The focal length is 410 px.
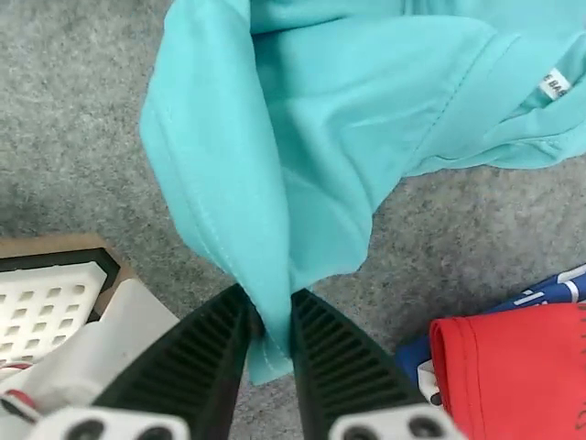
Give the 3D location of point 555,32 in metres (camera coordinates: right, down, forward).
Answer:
(0.109, -0.081, 0.178)

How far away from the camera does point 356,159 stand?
16.3 cm

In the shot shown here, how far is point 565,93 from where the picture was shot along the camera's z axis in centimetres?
18.6

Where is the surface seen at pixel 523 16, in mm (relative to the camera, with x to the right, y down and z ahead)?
(98, -90, 182)

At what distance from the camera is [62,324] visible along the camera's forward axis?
0.607 ft

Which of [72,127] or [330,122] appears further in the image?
[72,127]

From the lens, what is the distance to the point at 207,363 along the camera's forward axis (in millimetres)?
95

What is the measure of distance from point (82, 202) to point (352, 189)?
0.124 metres

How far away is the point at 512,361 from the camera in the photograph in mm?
209

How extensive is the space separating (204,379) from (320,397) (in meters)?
0.026

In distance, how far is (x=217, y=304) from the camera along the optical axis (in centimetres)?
11.4

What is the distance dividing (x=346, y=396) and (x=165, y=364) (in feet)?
0.129

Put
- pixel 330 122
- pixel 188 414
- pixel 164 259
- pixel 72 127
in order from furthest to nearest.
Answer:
1. pixel 164 259
2. pixel 72 127
3. pixel 330 122
4. pixel 188 414

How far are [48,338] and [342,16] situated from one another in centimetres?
18.6

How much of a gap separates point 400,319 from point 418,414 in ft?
0.575

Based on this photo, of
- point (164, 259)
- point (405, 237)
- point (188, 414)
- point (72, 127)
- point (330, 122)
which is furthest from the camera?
point (405, 237)

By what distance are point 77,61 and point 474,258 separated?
9.00 inches

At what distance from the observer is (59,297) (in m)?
0.181

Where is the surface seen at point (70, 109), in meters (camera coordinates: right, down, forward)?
(-0.100, -0.048, 0.179)

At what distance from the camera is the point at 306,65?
0.509 ft

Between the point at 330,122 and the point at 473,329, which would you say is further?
the point at 473,329

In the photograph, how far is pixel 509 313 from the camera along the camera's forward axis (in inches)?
8.58

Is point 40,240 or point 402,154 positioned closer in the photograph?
point 402,154
